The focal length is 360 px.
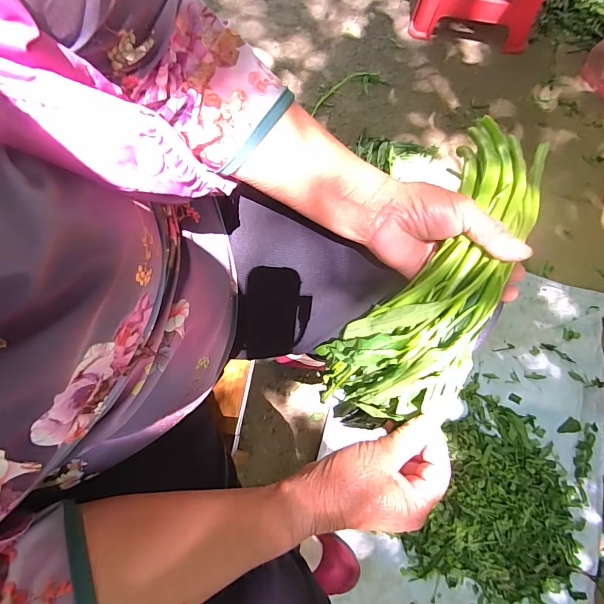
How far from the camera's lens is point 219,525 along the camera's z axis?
23.5 cm

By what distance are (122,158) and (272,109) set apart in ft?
0.459

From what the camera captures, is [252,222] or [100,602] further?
[252,222]

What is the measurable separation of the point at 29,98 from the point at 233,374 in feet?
1.149

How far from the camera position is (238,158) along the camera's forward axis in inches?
10.39

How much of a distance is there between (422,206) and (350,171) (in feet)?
0.191

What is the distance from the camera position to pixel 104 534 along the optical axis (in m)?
0.223

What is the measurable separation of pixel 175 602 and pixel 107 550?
5.0 cm

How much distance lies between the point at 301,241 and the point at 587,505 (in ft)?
2.315

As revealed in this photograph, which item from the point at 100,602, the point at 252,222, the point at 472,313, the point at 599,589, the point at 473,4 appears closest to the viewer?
the point at 100,602

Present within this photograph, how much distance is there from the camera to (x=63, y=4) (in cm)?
15.4

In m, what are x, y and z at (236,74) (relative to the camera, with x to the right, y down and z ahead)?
(-0.044, -0.151, 0.242)

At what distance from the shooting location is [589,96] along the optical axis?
35.67 inches

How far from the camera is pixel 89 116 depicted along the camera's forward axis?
13.7cm

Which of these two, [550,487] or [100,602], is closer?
[100,602]

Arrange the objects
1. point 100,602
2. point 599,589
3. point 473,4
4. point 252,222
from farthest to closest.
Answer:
point 473,4 → point 599,589 → point 252,222 → point 100,602

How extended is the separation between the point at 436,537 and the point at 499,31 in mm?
1168

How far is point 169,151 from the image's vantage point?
164 millimetres

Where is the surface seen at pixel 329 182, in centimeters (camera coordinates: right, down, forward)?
(2.0, -8.8, 26.8)

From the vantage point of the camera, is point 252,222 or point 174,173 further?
point 252,222

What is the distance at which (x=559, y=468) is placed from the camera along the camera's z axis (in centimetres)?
65.3

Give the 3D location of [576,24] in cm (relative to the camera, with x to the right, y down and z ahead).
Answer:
(73.6, -74.3, 97.4)

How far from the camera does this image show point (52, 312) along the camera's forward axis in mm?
139
